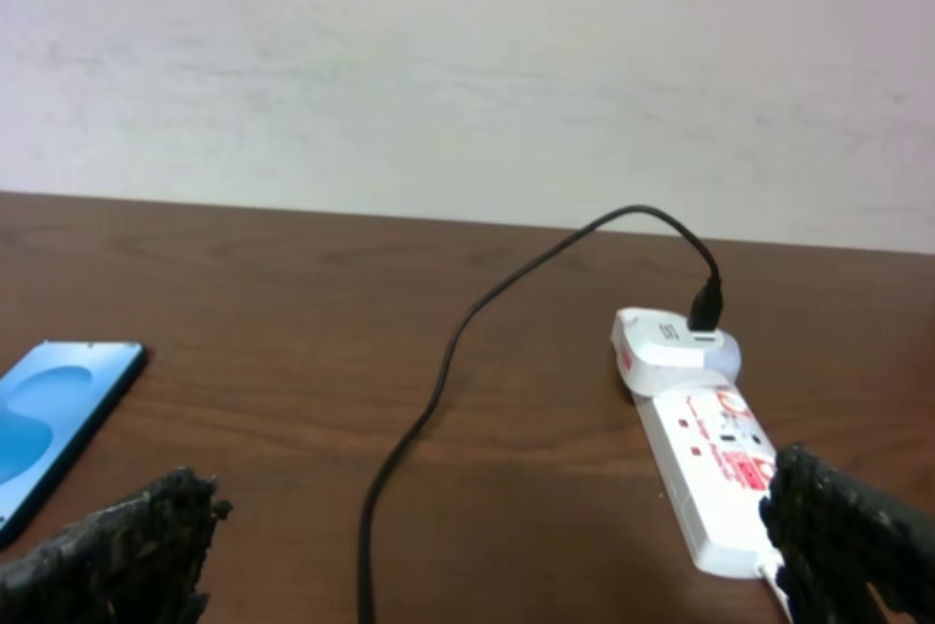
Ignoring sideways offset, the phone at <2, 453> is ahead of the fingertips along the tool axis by 16.1 cm.
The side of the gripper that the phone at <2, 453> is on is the left.
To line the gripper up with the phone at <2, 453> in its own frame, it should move 24.8 cm left and 11.9 cm down.
